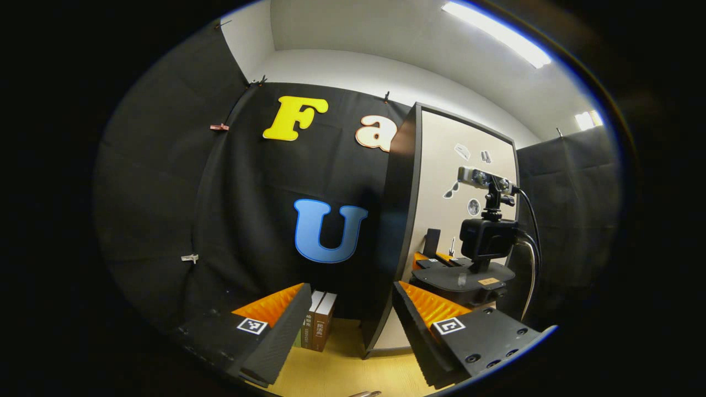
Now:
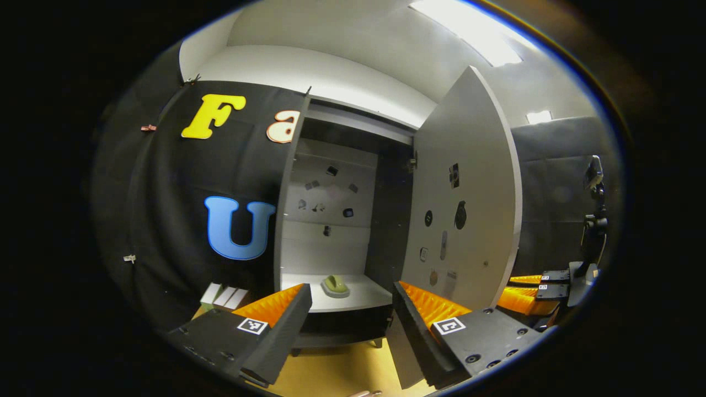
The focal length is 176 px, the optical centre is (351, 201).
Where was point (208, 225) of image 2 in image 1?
[296, 227]
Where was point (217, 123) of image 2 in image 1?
[302, 126]
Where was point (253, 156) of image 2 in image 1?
[345, 160]
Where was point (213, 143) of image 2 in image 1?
[299, 145]
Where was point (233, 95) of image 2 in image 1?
[313, 98]
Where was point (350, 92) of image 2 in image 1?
[424, 97]
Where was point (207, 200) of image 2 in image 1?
[297, 203]
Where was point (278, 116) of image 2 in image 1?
[363, 120]
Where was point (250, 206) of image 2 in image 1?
[343, 210]
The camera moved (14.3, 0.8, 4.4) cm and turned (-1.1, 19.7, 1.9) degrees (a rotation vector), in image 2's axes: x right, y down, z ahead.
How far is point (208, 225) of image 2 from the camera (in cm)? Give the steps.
Same point in image 1: (296, 227)
Lens distortion: too large to triangulate
Depth ≈ 57.1 cm
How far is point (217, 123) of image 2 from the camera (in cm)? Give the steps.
Same point in image 1: (302, 126)
Lens distortion: too large to triangulate
Depth ≈ 58.6 cm
